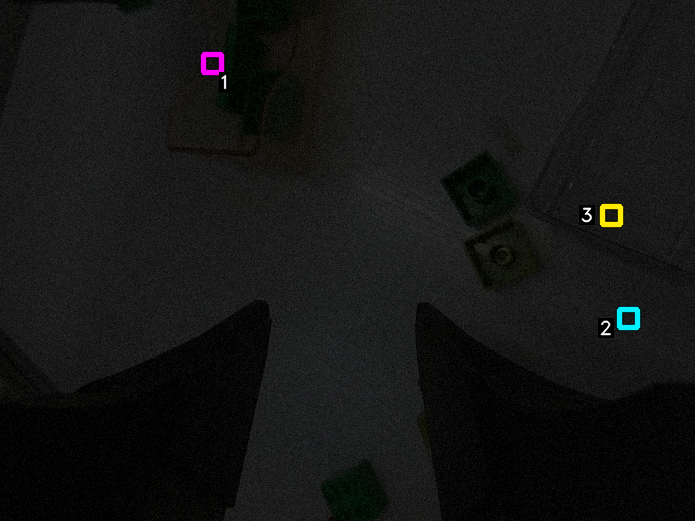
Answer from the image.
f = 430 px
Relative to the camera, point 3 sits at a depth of 9 inches.
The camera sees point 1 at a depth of 12 inches.
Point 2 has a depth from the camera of 9 inches.
